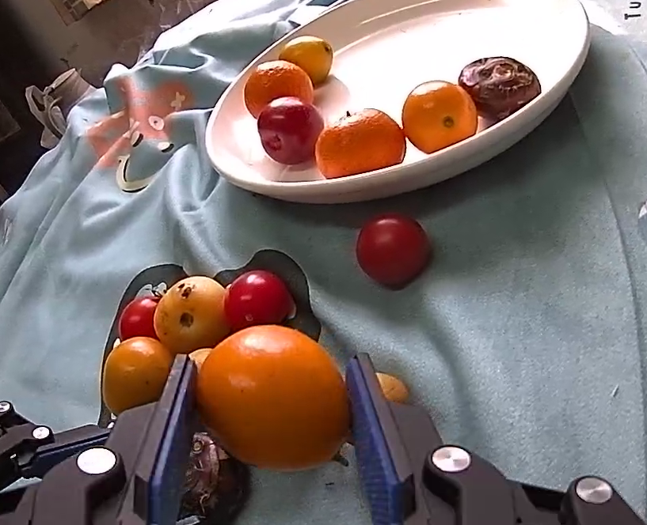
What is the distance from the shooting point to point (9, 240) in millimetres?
420

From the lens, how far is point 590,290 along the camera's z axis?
0.160m

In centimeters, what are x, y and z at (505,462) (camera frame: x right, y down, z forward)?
(5.8, 6.2, 13.7)

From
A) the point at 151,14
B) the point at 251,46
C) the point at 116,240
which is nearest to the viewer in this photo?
the point at 116,240

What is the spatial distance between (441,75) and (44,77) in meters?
1.641

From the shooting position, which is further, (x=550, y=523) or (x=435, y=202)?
(x=435, y=202)

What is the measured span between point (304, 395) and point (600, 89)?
21.7cm

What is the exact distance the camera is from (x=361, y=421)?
10.1 centimetres

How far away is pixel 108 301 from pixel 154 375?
116 mm

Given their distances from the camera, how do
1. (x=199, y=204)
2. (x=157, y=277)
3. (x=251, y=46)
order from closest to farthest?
(x=157, y=277) < (x=199, y=204) < (x=251, y=46)

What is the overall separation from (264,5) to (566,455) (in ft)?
2.009

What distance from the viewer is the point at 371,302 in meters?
0.206

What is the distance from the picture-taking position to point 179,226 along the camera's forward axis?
0.275m

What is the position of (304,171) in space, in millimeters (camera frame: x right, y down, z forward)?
(-11, -52, 275)

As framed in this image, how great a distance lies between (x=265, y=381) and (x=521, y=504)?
0.197ft

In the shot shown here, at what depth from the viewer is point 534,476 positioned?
0.129 metres

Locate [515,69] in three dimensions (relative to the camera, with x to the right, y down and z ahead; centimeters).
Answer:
(9.8, -9.5, 21.8)

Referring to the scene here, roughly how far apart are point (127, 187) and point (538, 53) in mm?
342

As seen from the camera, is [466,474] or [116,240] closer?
[466,474]

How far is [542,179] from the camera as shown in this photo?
0.663ft

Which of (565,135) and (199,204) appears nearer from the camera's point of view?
(565,135)

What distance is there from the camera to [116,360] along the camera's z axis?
0.206 m

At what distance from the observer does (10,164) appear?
1616 mm
